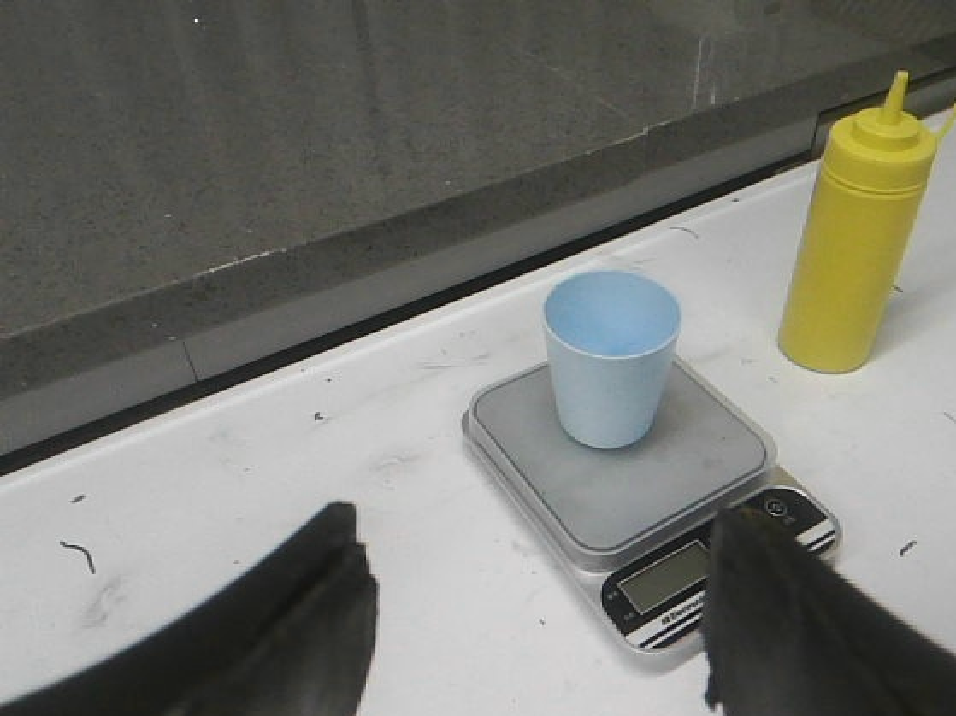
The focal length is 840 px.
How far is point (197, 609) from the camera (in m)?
0.08
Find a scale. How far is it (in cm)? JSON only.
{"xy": [625, 516], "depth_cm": 44.9}
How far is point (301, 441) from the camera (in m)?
0.54
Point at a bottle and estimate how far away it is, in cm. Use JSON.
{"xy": [879, 152], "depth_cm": 48.0}
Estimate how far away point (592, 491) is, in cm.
46.2
